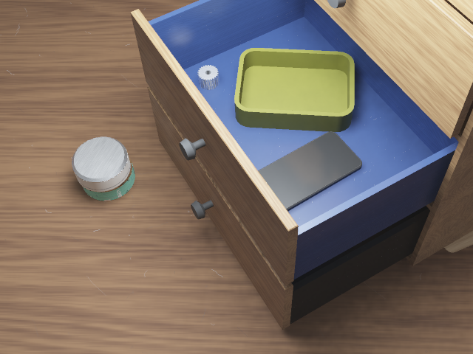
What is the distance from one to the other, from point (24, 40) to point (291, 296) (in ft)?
2.481

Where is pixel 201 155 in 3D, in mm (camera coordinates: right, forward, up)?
(-46, 839, 28)

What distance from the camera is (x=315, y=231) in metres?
0.689

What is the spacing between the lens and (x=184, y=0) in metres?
1.270

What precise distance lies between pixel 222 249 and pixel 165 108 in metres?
0.227

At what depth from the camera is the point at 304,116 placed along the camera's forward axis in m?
0.858

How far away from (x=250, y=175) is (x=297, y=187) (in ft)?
0.495

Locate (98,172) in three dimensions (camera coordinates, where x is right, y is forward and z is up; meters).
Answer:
(-0.206, 0.961, 0.007)

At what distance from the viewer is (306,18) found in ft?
3.290

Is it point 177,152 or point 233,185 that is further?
point 177,152

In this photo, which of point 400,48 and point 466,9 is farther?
point 400,48

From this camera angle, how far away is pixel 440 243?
36.19 inches

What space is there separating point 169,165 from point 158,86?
0.196 meters

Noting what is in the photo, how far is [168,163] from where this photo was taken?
105.2 cm

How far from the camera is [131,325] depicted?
0.899m

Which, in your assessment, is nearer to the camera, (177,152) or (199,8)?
(199,8)

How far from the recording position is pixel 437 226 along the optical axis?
33.60 inches
